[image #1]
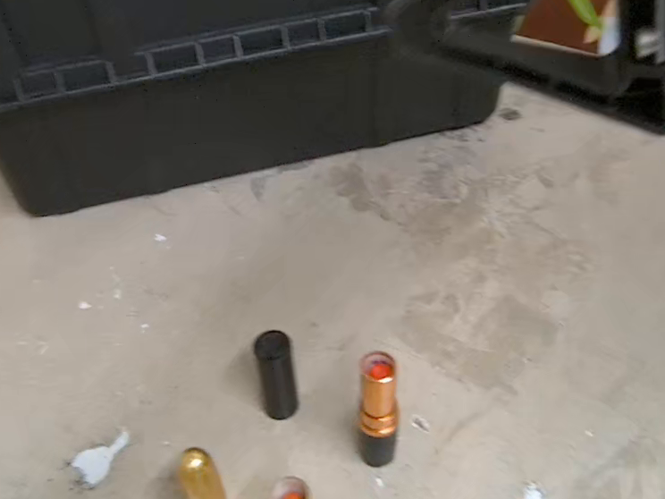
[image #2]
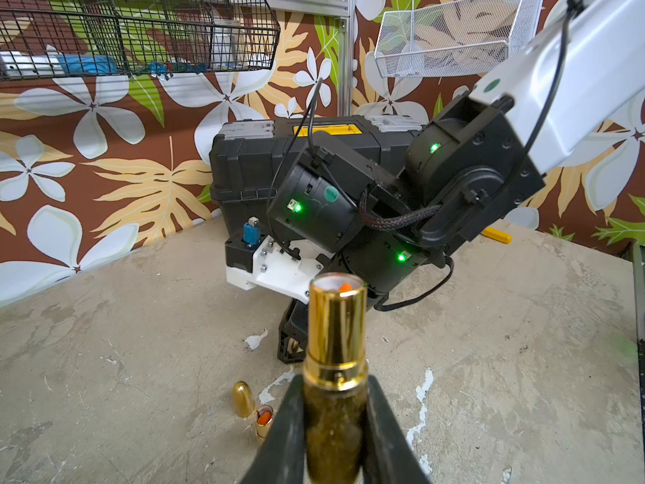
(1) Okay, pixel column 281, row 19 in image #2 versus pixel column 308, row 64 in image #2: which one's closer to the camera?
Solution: Pixel column 281, row 19 in image #2
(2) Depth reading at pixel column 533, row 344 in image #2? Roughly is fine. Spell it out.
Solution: Three hundred forty-one millimetres
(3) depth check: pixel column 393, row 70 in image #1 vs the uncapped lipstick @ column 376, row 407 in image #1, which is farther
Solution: Pixel column 393, row 70 in image #1
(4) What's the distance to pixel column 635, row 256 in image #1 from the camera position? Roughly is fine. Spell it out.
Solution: Four hundred millimetres
